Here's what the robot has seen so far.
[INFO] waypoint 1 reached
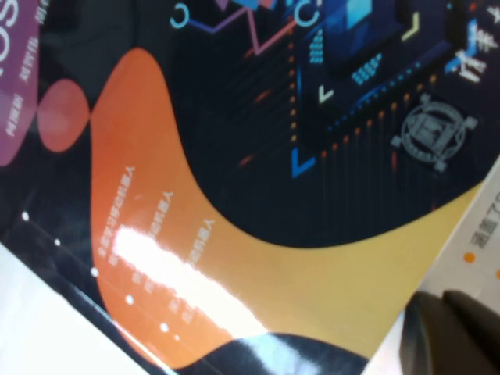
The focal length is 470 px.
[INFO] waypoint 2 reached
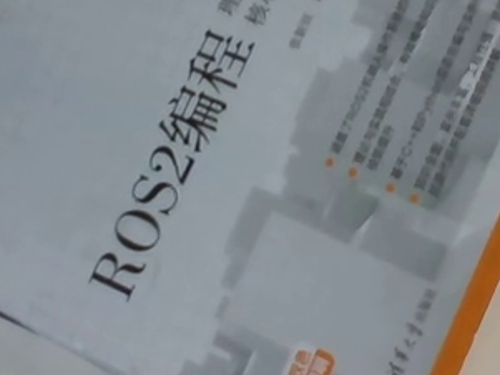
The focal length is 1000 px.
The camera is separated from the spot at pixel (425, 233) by 34 cm.
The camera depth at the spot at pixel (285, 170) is 35 cm.
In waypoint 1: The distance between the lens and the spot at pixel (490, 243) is 13 cm.
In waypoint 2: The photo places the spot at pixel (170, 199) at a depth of 36 cm.
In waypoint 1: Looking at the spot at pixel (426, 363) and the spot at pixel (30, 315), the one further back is the spot at pixel (30, 315).
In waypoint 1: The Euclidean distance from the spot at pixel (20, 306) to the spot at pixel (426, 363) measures 25 cm.
